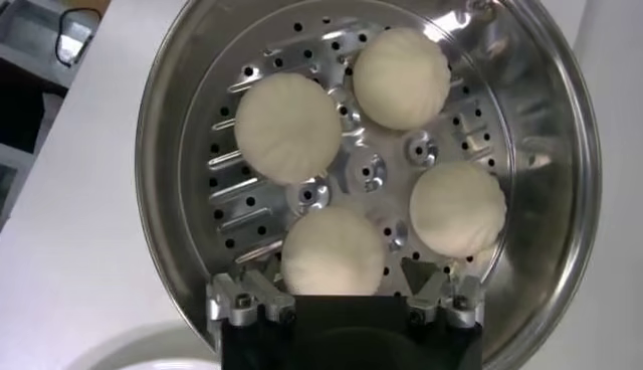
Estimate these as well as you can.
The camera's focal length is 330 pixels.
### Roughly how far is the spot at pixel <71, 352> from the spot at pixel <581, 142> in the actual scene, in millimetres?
Estimated: 496 mm.

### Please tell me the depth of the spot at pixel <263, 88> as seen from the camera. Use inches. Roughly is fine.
It's roughly 9 in from the lens.

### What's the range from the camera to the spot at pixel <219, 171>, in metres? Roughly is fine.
0.24 m from the camera.

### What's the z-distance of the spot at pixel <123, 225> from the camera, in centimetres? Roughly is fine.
Depth: 36 cm.

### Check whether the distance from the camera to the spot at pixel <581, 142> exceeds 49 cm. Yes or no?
no

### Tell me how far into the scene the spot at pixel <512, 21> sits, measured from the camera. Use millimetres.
Roughly 231 mm from the viewpoint.

